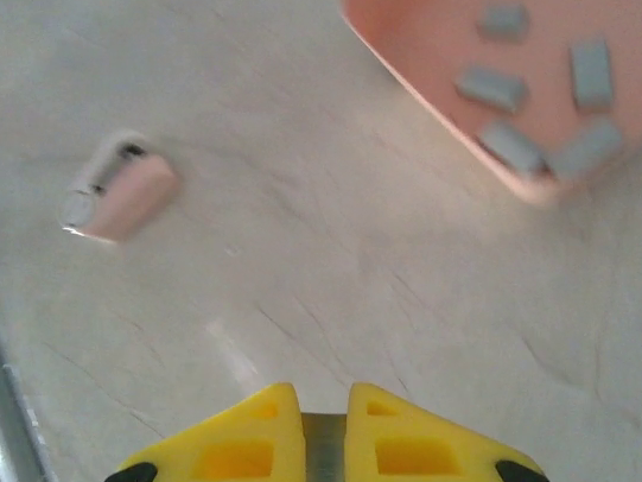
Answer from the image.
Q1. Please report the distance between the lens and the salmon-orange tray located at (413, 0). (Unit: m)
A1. That's 0.22 meters.

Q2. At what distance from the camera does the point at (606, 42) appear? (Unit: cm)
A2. It's roughly 19 centimeters from the lens.

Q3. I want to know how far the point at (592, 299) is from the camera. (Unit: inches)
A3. That's 7 inches.

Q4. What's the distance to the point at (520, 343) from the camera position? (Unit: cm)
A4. About 18 centimeters from the camera.

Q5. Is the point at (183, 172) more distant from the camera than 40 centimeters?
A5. no

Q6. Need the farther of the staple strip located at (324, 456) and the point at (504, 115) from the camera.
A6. The farther one is the point at (504, 115).

